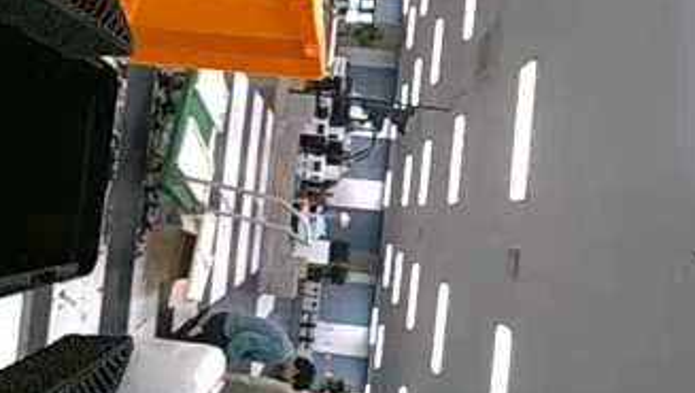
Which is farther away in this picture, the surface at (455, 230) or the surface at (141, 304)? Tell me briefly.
Looks like the surface at (455, 230).

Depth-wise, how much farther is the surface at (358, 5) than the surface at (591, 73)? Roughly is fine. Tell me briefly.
926 cm, approximately.

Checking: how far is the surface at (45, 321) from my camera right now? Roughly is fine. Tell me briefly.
169 cm from the camera.

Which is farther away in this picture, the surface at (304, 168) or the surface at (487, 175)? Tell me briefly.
The farther one is the surface at (304, 168).

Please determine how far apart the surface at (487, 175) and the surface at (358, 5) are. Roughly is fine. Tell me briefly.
My estimate is 886 cm.

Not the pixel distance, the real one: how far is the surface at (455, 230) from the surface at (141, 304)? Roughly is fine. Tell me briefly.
That's roughly 471 cm.

